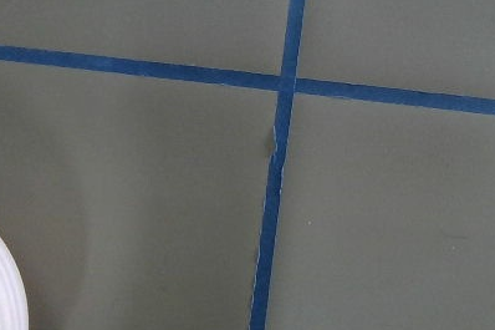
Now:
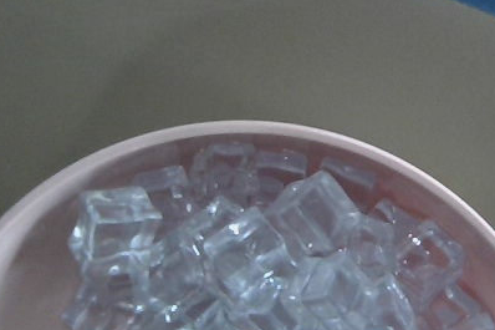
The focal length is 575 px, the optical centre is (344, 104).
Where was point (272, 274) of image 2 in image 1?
out of view
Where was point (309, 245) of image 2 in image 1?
out of view
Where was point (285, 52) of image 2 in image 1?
out of view
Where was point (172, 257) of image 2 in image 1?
out of view
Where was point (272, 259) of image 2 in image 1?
out of view
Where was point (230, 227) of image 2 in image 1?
out of view
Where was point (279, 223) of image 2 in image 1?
out of view
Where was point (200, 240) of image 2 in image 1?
out of view
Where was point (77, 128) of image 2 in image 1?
out of view
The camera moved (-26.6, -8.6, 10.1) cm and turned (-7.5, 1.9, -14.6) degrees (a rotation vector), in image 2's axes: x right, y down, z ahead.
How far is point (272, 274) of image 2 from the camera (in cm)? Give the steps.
In image 1: out of view, so can't triangulate
Estimated depth ≈ 20.4 cm
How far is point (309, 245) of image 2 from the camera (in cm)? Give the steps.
In image 1: out of view, so can't triangulate
Estimated depth ≈ 20.5 cm
